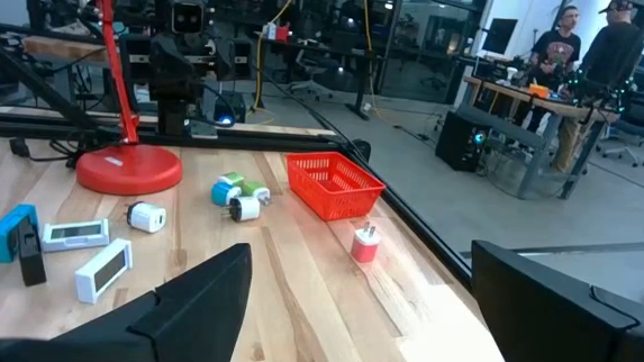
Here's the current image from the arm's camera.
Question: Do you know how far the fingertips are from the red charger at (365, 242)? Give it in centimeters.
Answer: 36.9

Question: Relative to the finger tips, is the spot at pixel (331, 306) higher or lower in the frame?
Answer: lower

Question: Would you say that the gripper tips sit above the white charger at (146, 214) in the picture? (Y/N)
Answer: N

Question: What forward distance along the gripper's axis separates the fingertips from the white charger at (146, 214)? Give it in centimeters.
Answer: 31.6

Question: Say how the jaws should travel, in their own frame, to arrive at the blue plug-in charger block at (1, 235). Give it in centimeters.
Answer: left by 33.9, down by 10.3 and forward by 22.5

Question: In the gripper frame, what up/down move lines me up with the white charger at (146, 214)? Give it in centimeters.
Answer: down by 11.8

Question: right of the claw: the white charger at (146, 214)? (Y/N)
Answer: N

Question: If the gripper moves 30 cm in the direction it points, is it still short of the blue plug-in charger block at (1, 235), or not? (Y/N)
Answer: N

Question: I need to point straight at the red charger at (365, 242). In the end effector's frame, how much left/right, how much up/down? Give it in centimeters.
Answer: right by 2.9 and down by 16.3

